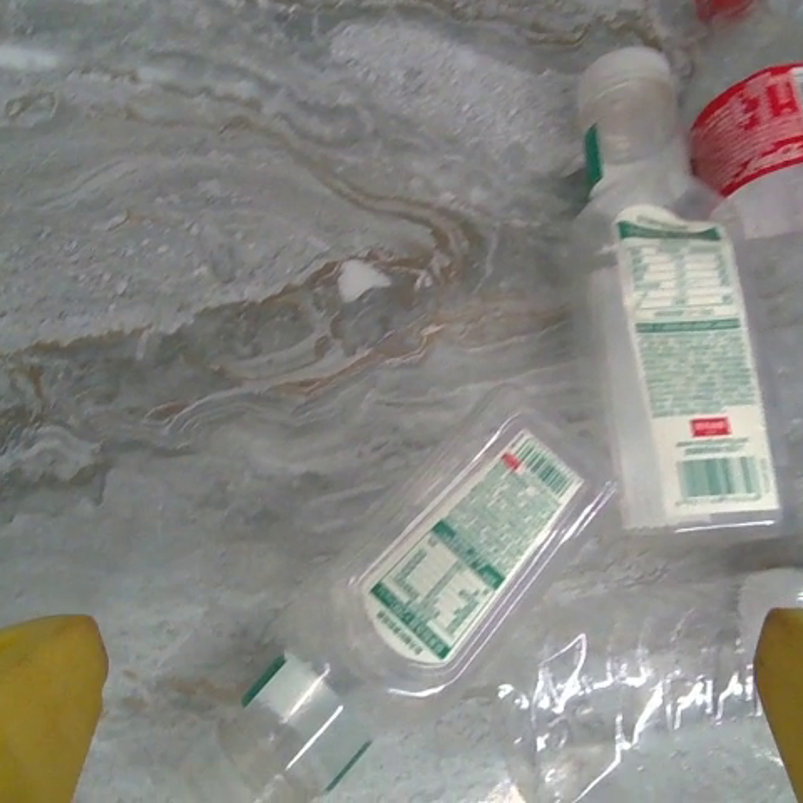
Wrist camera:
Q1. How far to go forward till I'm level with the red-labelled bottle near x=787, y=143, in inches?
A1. Approx. 8.1 in

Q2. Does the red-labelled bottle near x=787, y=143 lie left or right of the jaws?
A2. Right

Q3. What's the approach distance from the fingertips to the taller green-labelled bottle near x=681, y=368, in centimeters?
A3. Approx. 13.9 cm

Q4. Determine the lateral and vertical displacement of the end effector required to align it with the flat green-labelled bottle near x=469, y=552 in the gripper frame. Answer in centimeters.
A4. Right by 1.3 cm; down by 5.4 cm

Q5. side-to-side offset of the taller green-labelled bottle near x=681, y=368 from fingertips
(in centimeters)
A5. Right by 8.7 cm

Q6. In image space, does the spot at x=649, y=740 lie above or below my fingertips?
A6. Below

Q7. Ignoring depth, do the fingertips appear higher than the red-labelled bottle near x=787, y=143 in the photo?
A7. No

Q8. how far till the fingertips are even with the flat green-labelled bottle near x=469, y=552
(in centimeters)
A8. Approx. 9.0 cm

